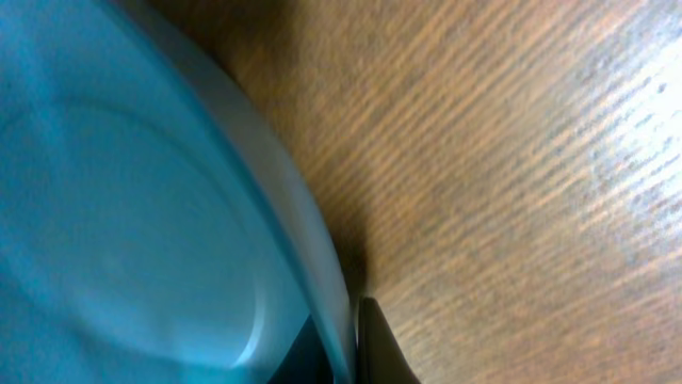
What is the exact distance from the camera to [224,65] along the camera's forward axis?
92 millimetres

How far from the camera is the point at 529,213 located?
0.279ft

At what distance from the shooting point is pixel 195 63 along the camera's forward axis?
91 millimetres

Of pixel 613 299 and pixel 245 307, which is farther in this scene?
pixel 245 307

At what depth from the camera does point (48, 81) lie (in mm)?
103

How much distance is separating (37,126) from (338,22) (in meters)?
0.102

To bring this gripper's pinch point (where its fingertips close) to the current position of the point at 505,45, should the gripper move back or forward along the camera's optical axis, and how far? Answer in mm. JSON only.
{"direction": "back", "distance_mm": 21}

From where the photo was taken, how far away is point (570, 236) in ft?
0.276

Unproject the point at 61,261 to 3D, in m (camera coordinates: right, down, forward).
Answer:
(-0.104, 0.027, 0.129)

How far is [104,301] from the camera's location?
131 millimetres

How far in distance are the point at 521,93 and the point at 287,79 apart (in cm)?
5.6

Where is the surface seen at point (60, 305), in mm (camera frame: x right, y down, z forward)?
(-111, 46, 137)

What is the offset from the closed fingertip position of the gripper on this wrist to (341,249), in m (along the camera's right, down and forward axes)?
(0.001, -0.018, 0.007)

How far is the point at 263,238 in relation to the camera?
10.4cm

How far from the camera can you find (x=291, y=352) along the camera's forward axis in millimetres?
65

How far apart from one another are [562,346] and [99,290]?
15.6cm

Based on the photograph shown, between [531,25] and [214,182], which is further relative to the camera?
[214,182]

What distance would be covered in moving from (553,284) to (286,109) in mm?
84

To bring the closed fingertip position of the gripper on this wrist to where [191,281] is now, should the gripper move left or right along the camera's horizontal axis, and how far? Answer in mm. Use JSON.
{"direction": "left", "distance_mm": 50}

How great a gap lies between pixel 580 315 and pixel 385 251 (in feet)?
0.176

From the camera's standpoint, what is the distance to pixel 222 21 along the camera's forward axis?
0.088 meters

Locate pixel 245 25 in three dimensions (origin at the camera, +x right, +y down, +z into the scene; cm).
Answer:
(-2.3, -4.2, 8.6)

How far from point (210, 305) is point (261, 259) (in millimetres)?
30

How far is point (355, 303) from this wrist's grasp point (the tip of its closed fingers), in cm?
1.3
